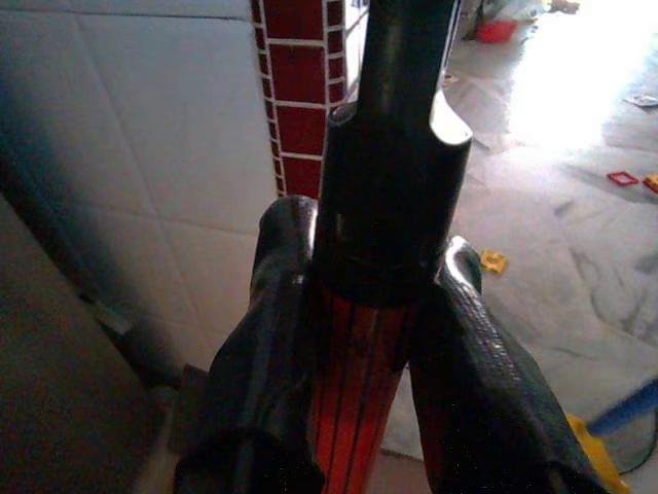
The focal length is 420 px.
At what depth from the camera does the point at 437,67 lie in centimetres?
6.0

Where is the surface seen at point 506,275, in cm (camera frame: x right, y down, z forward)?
(46.0, 8.2, 109.9)

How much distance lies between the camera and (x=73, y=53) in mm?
402

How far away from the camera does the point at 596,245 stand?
1.168m

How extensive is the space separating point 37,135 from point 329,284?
571 millimetres

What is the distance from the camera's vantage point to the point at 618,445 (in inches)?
31.15

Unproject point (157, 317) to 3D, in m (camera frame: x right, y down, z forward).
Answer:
(-0.304, 0.128, 0.728)

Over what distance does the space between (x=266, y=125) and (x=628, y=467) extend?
88.3 cm

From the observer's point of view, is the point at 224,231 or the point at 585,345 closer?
the point at 224,231

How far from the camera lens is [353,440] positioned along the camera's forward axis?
0.328 feet

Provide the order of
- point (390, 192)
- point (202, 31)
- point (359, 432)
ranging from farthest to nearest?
point (202, 31)
point (359, 432)
point (390, 192)

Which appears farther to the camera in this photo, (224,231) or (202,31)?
(224,231)

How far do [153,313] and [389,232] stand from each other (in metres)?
0.742

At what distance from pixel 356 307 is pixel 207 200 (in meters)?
0.439

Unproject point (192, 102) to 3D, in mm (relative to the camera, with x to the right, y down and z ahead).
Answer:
(-133, -135, 397)

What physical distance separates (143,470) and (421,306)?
0.837m

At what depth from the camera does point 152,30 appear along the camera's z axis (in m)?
0.360

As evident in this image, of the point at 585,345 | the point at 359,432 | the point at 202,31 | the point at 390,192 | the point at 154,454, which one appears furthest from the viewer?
the point at 585,345

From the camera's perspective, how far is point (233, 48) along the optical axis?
1.139ft

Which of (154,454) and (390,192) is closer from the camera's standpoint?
(390,192)

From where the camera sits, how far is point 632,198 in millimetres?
1322

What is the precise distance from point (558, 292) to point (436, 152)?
1.149 metres

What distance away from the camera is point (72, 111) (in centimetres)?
45.5
